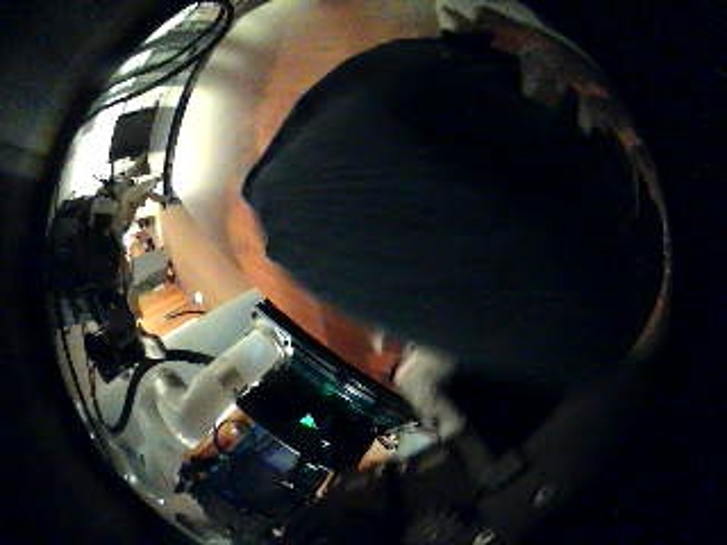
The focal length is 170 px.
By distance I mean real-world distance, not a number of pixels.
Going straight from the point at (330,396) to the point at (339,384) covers 87 millimeters.
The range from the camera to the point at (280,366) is 425 millimeters.
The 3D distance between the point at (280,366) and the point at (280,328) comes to 185 millimeters.
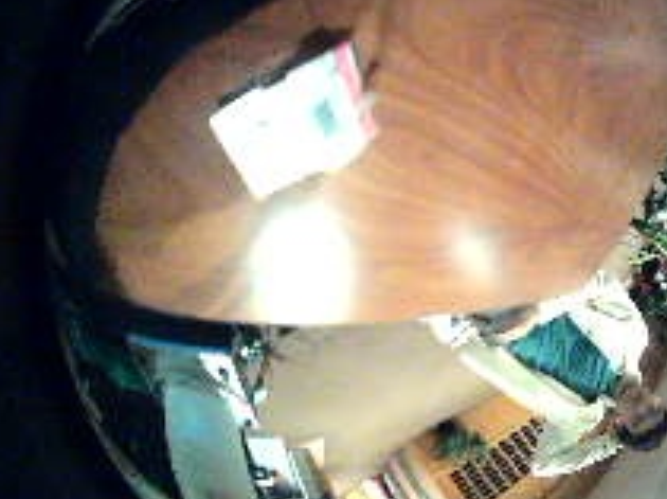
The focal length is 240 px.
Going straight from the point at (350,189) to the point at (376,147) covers 20 millimeters.
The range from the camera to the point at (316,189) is 101 millimeters.
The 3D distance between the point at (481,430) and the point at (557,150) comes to 5039 millimeters.
